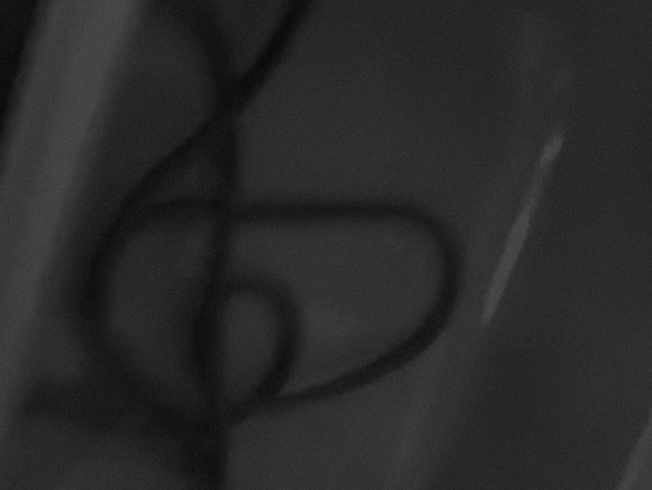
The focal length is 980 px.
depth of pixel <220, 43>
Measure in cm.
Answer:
~13.9cm.
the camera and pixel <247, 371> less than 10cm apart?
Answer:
No.
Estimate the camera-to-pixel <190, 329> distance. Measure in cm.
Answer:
~15.0cm.
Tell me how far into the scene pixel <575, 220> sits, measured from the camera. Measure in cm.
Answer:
~16.6cm.
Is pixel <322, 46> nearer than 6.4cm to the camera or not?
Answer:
No.
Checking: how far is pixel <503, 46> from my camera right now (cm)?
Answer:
~16.1cm.
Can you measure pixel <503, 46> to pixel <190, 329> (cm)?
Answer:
~6.6cm.
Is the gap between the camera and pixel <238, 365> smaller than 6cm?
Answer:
No.
